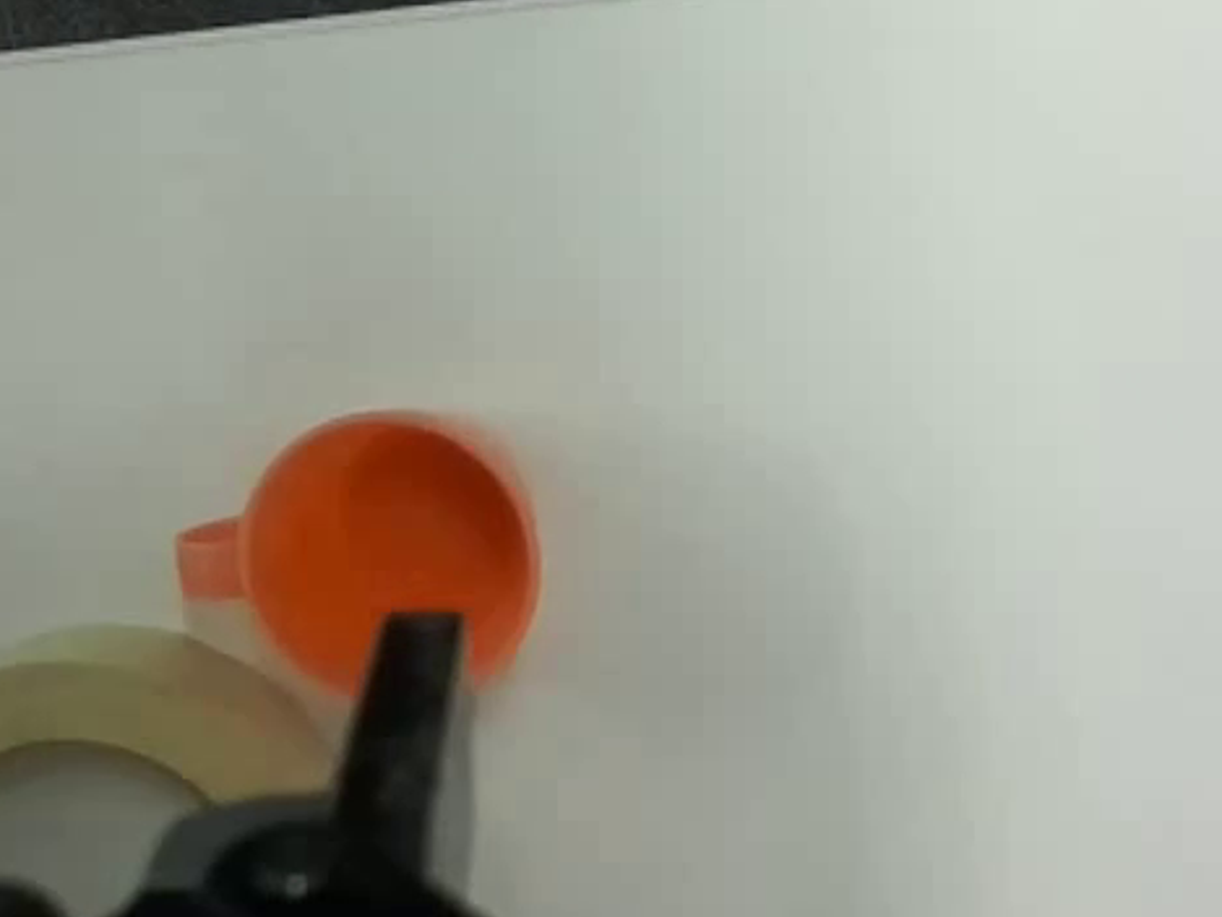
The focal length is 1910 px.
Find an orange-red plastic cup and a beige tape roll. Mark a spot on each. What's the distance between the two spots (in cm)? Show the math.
Orange-red plastic cup: at (373, 532), depth ~ 39.1 cm
Beige tape roll: at (108, 689), depth ~ 39.1 cm
Difference in the image plane ~ 6.3 cm
Depth difference = 39.1 - 39.1 = 0.0 cm
Total distance = sqrt(difference in the image plane**2 + depth difference**2) = sqrt(6.3**2 + 0.0**2) = 6.3 cm
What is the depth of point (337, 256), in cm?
39.3
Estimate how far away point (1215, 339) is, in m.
0.377
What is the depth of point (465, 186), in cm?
38.7
